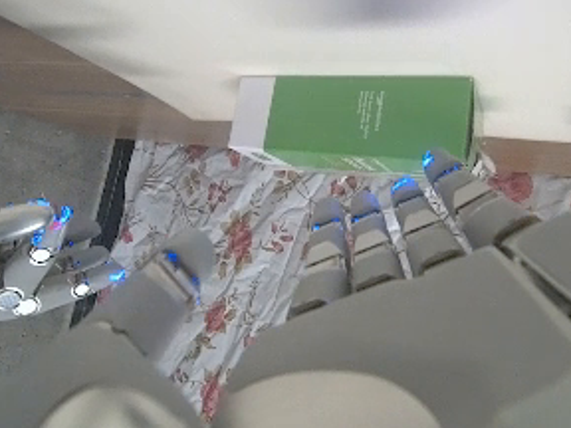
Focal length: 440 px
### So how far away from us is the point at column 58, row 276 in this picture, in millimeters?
342 mm

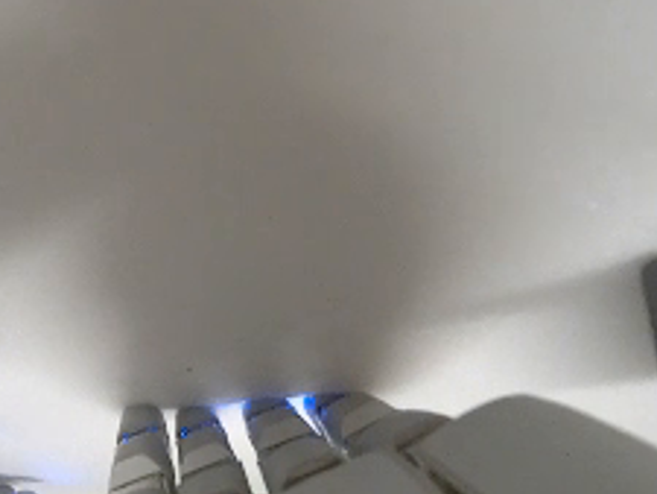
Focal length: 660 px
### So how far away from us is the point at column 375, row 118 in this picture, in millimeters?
79 mm

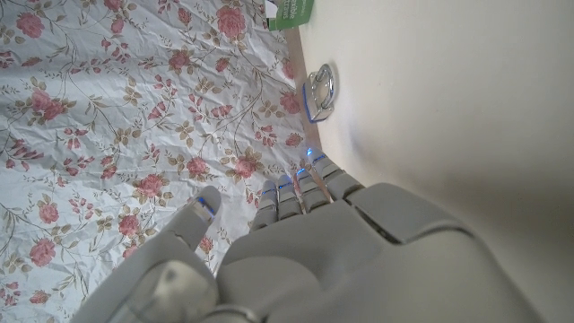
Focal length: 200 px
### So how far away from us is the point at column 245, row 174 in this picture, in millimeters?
516 mm

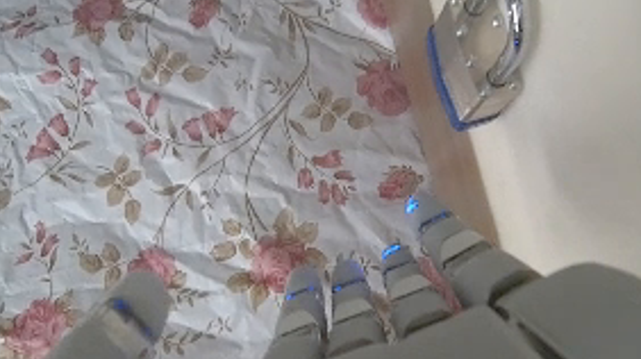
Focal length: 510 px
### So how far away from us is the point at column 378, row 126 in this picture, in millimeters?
538 mm

